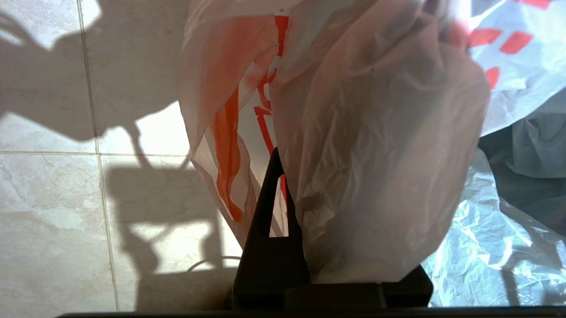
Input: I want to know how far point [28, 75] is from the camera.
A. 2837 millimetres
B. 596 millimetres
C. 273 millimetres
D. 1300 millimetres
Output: C.
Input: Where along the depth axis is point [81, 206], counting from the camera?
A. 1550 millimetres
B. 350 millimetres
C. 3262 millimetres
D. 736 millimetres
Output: B.
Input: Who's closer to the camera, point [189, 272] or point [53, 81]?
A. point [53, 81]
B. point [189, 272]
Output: A.
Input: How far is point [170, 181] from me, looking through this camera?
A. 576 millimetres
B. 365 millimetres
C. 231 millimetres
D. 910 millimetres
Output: B.
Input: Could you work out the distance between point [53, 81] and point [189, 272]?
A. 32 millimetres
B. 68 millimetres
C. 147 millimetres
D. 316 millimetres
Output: D.
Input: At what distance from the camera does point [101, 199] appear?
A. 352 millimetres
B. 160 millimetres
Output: A.
